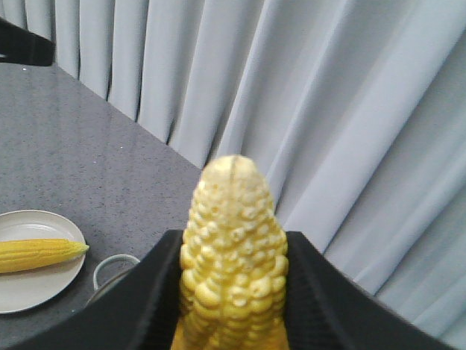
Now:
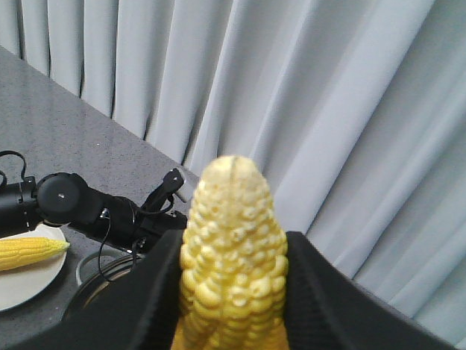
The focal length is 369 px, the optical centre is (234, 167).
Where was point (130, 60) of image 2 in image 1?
[156, 64]
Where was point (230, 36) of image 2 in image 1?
[256, 43]
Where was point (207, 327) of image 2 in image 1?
moved
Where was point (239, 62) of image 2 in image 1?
[265, 68]
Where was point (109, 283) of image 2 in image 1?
hidden
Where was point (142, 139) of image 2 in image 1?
[165, 143]
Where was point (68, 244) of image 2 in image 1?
[87, 246]
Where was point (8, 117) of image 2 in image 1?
[37, 118]
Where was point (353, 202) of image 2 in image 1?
[380, 217]
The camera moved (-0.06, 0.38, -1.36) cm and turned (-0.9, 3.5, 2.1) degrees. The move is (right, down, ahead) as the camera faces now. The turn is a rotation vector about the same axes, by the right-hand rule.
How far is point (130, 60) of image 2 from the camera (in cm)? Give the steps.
Same point in image 1: (156, 64)
Lens distortion: small
Without the rotation = (156, 64) rotated by (0.9, -3.5, -2.1) degrees = (128, 59)
Disparity in x = 128 - 130 = -2 px, too small to triangulate
Estimated depth: about 83.7 cm
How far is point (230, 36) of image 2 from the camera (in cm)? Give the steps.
Same point in image 1: (256, 43)
Lens distortion: small
Without the rotation = (256, 43) rotated by (0.9, -3.5, -2.1) degrees = (229, 36)
Disparity in x = 229 - 230 = -1 px, too small to triangulate
Estimated depth: about 66.1 cm
